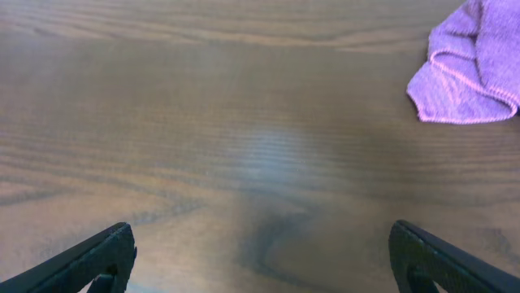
- the purple cloth at <465, 85> fingertip range: 0.26 meters
